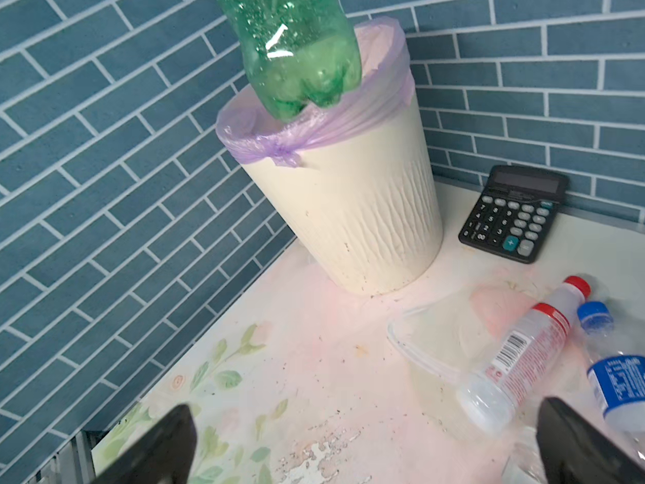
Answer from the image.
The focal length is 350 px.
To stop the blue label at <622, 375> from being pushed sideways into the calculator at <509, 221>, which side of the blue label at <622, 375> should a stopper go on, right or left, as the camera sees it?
Left
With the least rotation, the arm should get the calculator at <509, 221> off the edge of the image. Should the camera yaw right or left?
Left
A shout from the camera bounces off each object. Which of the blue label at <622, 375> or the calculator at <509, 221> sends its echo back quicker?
The blue label
